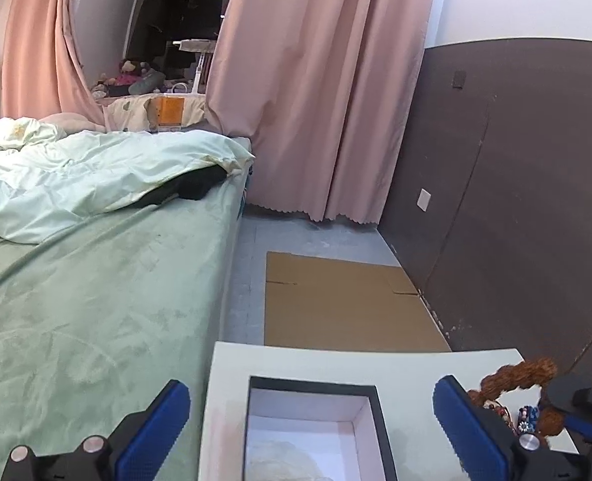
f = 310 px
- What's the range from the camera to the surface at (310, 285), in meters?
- I'd estimate 1.252 meters.
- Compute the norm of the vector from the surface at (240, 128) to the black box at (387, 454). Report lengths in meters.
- Roughly 1.526 meters in a straight line.
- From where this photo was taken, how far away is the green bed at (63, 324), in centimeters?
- The camera is 28.9 centimeters from the green bed at (63, 324).
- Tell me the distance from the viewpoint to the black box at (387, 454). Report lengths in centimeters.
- I'd estimate 17.4 centimeters.
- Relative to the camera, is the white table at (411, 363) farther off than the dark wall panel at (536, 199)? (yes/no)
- no
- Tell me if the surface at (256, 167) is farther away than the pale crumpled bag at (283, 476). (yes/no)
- yes
